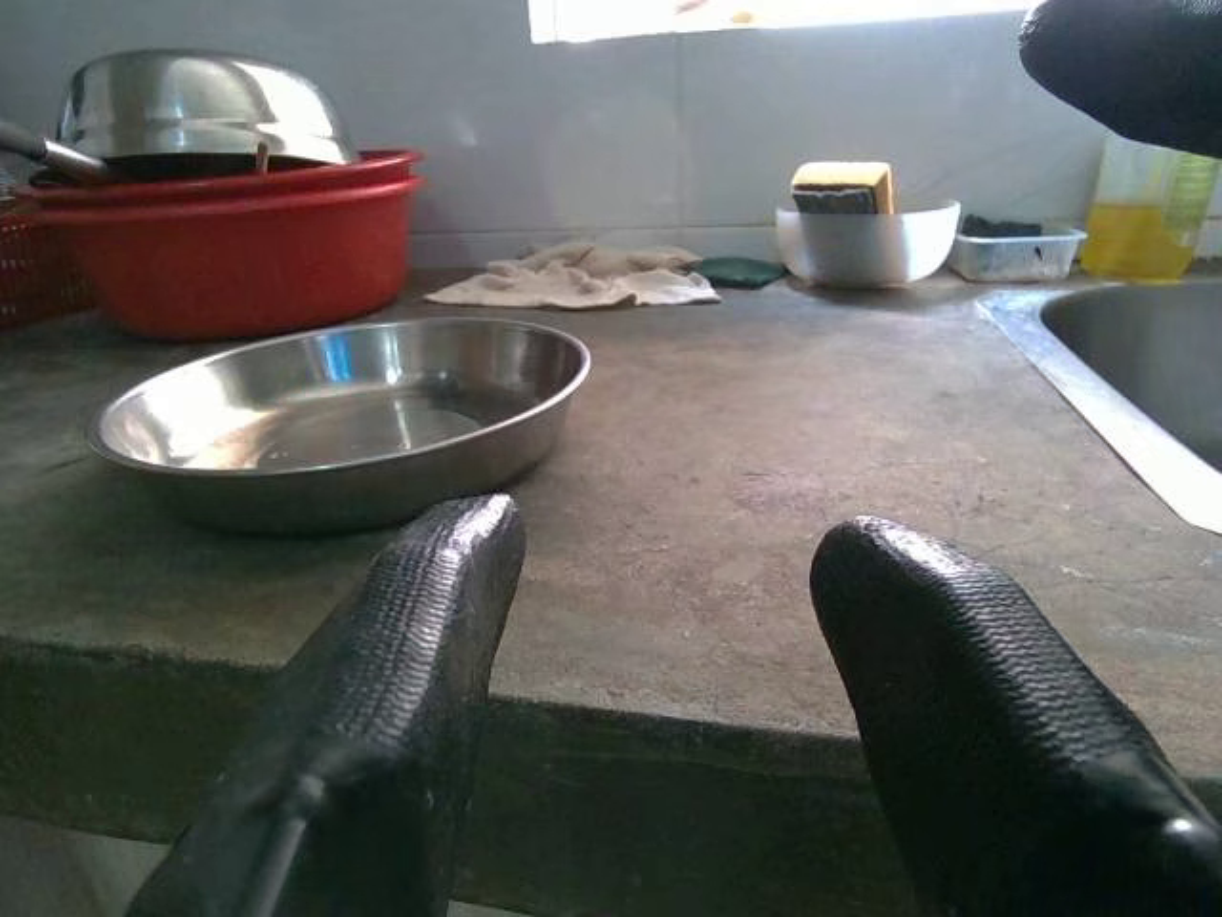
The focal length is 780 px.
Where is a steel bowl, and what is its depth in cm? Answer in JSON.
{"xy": [346, 428], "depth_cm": 33.6}
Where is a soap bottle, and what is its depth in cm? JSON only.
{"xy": [1156, 190], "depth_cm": 54.4}
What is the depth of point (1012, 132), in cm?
60.8
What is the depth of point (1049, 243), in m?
0.557
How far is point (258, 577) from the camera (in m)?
0.232
